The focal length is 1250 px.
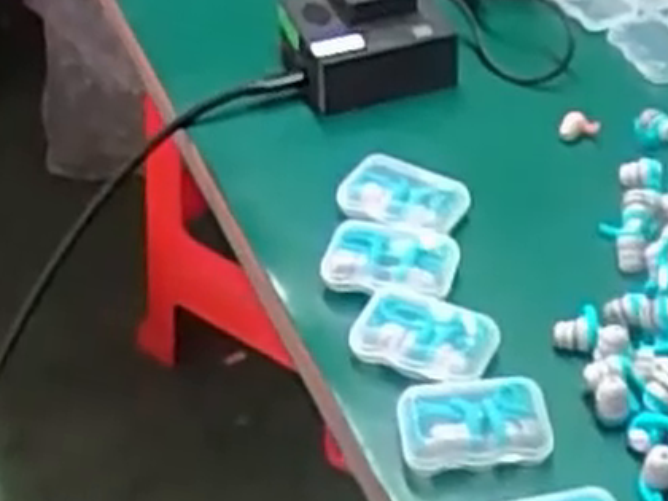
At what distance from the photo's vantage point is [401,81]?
62.7 centimetres

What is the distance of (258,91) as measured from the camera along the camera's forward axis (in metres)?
0.642

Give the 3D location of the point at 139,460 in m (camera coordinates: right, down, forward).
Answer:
(-0.219, 0.236, 1.435)

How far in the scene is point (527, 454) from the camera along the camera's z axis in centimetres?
45.9

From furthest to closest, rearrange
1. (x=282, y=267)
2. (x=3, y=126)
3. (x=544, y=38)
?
(x=3, y=126), (x=544, y=38), (x=282, y=267)

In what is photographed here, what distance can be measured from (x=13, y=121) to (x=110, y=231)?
74.4 centimetres

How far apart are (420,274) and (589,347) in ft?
0.250

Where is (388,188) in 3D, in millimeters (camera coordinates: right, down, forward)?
(25, -28, 566)

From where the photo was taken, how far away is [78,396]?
1.498m

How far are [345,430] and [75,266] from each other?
1096mm

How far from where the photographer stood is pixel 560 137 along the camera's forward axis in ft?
2.012

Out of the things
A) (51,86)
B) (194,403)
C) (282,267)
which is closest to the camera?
(282,267)

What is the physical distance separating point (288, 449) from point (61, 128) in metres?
0.763

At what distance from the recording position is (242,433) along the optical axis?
142.9 centimetres

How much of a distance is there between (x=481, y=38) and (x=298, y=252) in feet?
0.669

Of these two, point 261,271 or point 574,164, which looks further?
point 574,164

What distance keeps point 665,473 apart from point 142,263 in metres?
1.131

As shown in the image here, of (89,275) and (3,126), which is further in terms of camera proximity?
(3,126)

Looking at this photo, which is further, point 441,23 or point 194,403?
point 194,403

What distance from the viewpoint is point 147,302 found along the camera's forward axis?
58.97 inches

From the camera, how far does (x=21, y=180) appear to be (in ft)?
7.095

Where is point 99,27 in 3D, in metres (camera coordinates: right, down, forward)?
(-0.347, -0.331, 1.860)

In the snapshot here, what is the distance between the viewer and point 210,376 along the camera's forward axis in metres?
1.475
